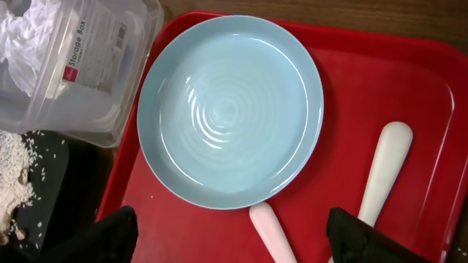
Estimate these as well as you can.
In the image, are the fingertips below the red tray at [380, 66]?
Yes.
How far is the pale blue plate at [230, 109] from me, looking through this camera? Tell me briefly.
9.5in from the camera.
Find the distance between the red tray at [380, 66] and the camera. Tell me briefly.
It's 8.1in away.
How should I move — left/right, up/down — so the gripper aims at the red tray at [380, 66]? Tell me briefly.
5.1in to the right and 1.5in up.
